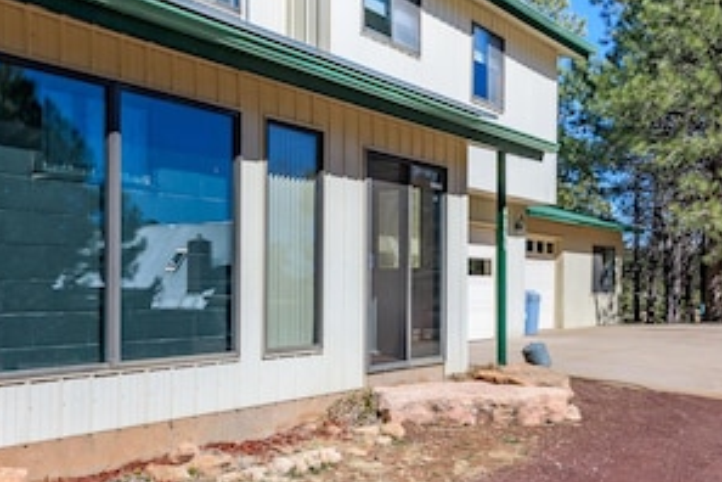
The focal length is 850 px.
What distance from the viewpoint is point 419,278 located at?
9445 millimetres

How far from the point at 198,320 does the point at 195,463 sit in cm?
117

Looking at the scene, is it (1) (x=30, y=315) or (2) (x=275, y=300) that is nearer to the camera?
(1) (x=30, y=315)

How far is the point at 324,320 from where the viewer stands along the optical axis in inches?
313

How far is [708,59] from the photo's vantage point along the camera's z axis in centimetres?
2288

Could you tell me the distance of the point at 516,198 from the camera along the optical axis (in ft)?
57.6

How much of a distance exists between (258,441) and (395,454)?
1.14 meters

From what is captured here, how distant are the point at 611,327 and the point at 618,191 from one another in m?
6.60

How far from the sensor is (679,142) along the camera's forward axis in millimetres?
22308

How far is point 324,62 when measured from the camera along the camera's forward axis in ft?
23.7

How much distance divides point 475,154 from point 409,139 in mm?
6566

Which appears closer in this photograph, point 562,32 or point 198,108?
point 198,108

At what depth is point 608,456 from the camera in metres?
7.43

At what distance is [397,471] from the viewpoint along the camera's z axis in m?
6.44

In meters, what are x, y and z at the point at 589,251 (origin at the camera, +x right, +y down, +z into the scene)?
(5.80, 0.32, 22.51)

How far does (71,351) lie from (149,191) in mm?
1332

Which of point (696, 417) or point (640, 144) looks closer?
point (696, 417)

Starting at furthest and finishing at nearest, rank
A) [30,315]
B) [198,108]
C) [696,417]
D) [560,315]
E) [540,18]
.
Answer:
[560,315]
[540,18]
[696,417]
[198,108]
[30,315]

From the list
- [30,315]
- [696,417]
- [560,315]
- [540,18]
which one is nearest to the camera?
[30,315]

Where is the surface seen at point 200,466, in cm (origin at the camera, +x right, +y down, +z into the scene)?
(-116, 163, 597)

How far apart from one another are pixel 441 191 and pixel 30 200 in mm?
5550

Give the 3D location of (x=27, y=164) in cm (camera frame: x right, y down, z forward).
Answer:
(-214, -49, 529)

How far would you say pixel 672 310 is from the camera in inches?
1014
